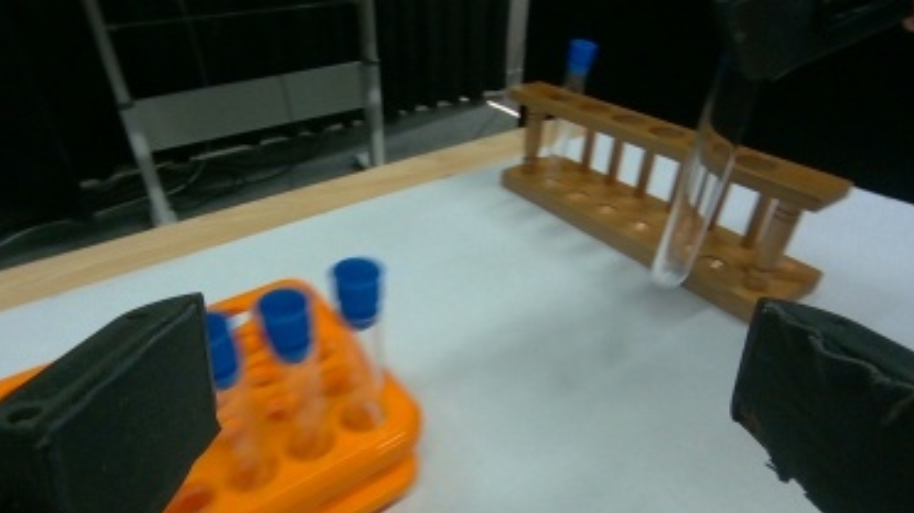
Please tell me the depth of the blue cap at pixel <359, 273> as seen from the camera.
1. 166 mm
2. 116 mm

1. 166 mm

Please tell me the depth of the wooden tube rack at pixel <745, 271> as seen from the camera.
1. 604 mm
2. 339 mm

2. 339 mm

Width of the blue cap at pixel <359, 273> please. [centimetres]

1.3 cm

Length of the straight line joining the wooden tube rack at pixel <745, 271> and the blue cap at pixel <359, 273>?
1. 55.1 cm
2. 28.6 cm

2. 28.6 cm

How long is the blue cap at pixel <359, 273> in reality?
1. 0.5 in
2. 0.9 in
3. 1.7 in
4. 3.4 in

2. 0.9 in

